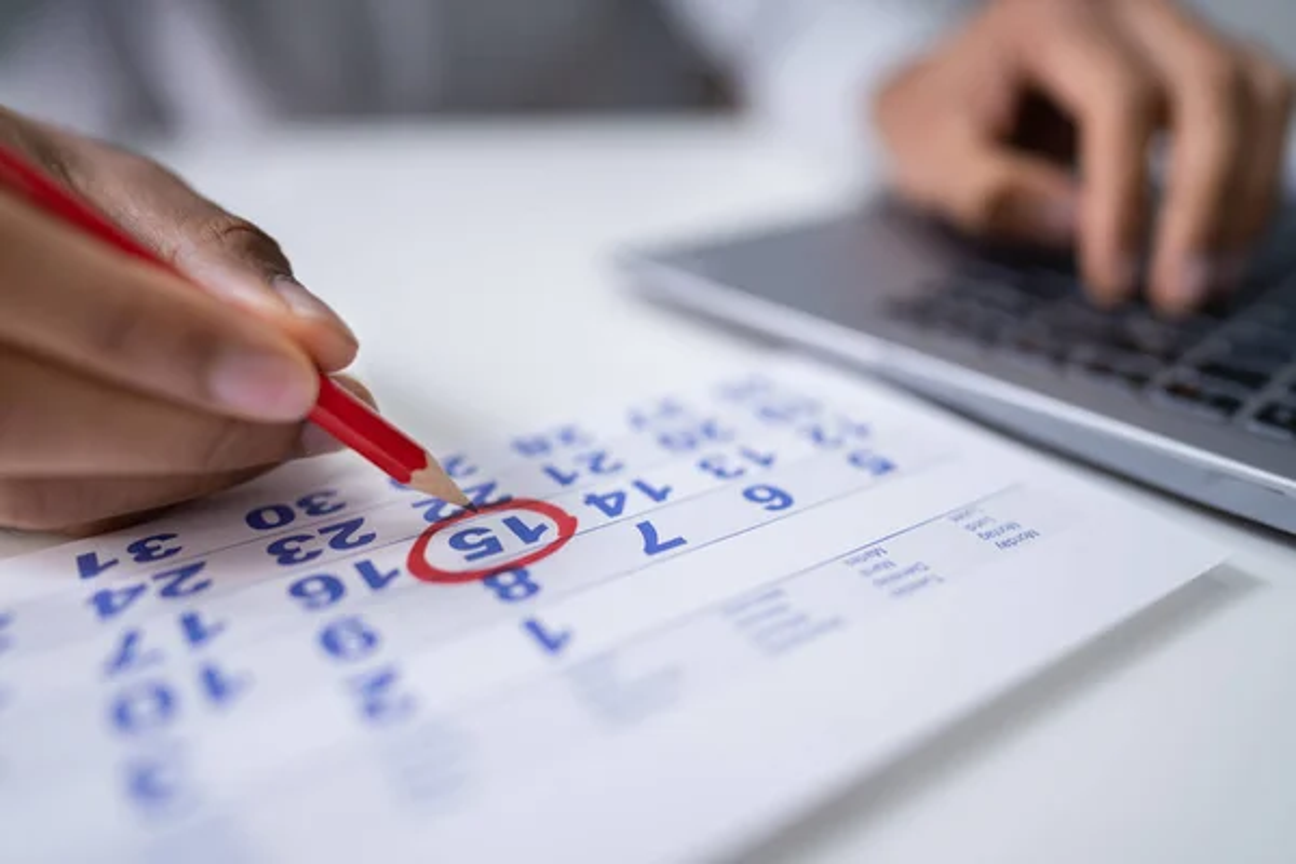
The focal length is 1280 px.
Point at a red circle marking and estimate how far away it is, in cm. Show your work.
Location: (515, 564)
Endpoints: (407, 564), (575, 519)
Size in the image = √((575 − 407)² + (564 − 519)²) = 174 px
Real size ≈ 2.8 cm
Depth = focal length × real size ÷ size in the image = 1280 × 2.8 ÷ 174 = 20.6 cm
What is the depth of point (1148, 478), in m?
0.233
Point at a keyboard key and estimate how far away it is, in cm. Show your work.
Location: (1199, 400)
Endpoints: (1158, 392), (1240, 409)
Size in the image = √((1240 − 1158)² + (409 − 392)²) = 84 px
Real size ≈ 1.6 cm
Depth = focal length × real size ÷ size in the image = 1280 × 1.6 ÷ 84 = 24.4 cm
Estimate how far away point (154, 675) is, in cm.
17.8
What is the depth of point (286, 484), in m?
0.227
